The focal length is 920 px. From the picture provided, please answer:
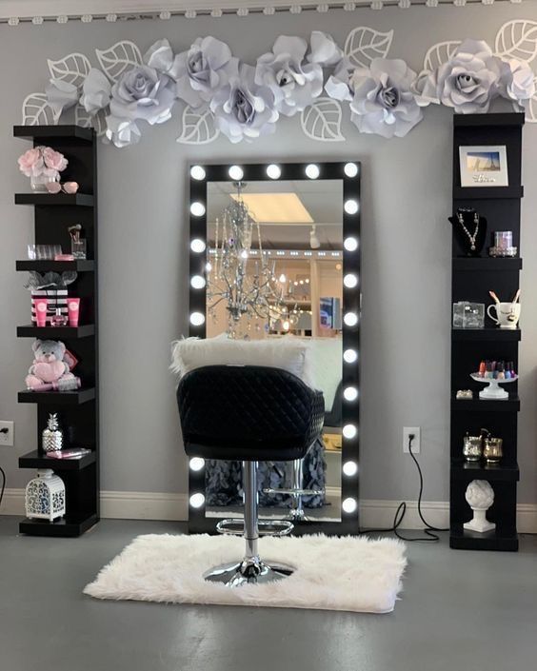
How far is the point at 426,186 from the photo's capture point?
4.13 m

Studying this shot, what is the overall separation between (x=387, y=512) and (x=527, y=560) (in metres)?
0.70

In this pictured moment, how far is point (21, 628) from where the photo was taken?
9.87 feet

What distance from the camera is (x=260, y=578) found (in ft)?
11.1

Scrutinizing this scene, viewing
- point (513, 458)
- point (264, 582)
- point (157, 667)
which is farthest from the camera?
point (513, 458)

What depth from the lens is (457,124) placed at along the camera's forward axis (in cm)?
394

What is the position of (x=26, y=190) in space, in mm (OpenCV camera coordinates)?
(-1155, -690, 4371)

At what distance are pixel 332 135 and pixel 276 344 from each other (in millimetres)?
1285

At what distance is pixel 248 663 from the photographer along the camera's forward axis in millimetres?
2740

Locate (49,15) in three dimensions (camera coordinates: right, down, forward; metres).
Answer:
(-1.03, -1.50, 4.30)

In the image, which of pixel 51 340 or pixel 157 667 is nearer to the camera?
pixel 157 667

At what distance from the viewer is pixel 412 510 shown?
423 centimetres

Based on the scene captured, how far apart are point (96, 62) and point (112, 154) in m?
0.43

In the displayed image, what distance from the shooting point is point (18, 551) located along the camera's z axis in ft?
12.7

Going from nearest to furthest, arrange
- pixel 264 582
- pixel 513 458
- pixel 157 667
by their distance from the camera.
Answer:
pixel 157 667 < pixel 264 582 < pixel 513 458

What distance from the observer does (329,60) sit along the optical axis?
13.3 ft

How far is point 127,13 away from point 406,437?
2341 millimetres

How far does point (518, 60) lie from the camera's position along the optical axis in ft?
13.1

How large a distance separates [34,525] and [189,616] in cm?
125

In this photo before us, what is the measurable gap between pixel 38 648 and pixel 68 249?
2.02 meters

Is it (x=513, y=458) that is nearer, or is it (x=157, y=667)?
(x=157, y=667)

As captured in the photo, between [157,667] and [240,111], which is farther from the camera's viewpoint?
[240,111]

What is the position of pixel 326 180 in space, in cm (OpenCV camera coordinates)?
(26, -70, 412)
